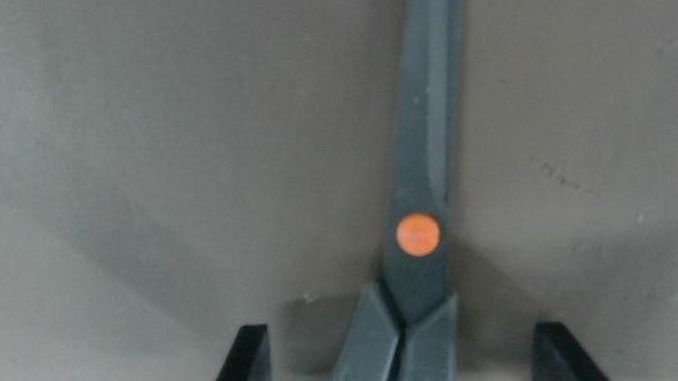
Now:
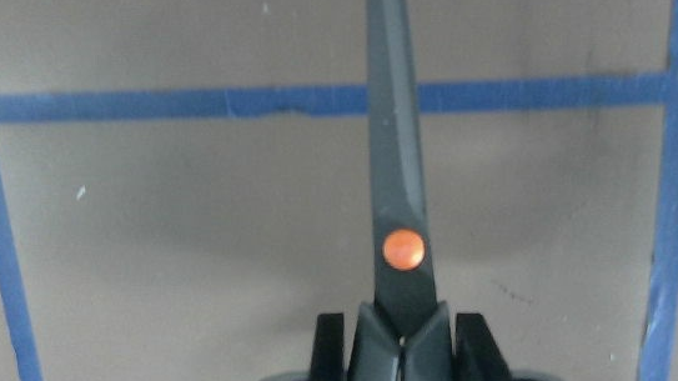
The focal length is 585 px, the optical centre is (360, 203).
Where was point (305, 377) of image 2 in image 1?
on the gripper
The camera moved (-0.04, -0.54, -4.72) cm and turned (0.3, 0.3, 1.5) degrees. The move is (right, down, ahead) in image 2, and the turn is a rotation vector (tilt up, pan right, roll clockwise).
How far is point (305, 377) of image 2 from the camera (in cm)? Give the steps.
Match in image 1: it moves with the camera, so can't triangulate
Estimated depth ≈ 12.2 cm
